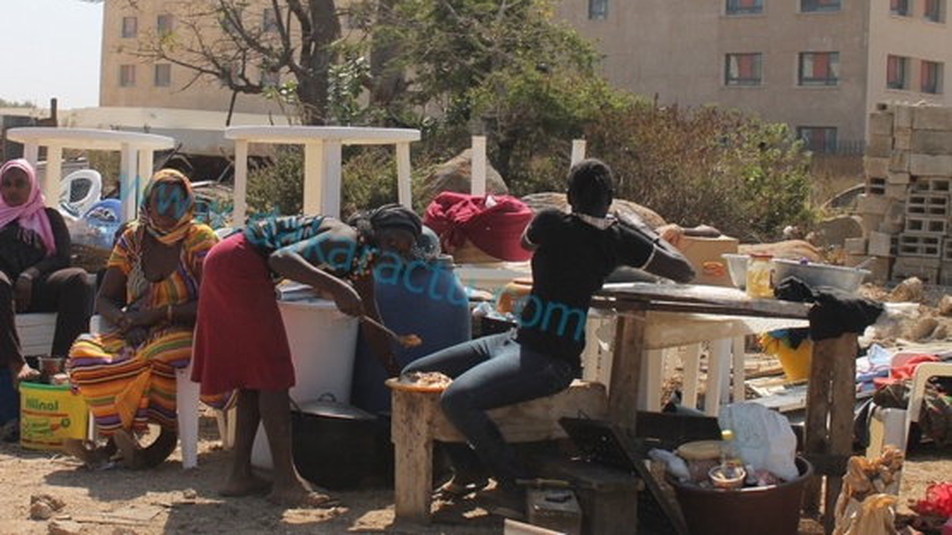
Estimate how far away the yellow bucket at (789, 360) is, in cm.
827.3
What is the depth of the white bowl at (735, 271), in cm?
713.3
